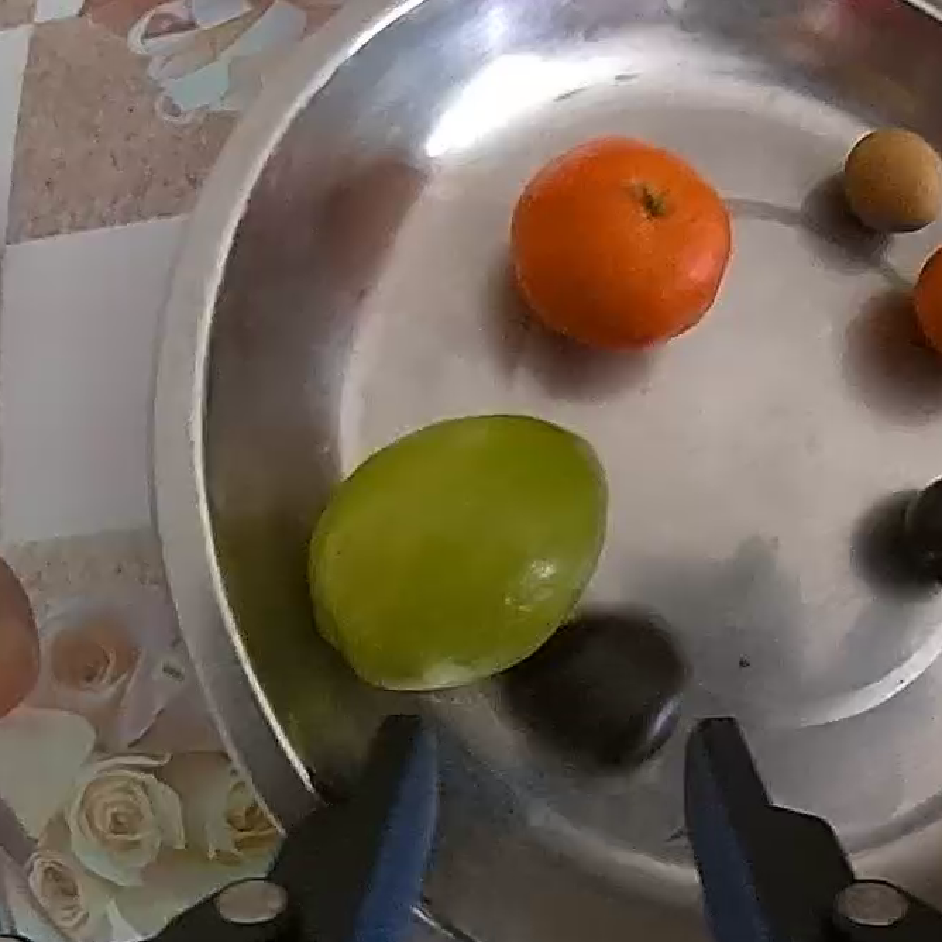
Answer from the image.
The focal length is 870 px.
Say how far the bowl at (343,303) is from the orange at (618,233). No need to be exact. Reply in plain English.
About 0.05 meters, straight-line.
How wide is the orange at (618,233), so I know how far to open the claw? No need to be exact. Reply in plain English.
About 0.04 meters across.
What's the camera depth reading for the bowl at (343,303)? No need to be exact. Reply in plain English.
It's roughly 0.15 meters from the lens.
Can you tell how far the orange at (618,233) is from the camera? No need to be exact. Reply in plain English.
That's 0.14 meters.
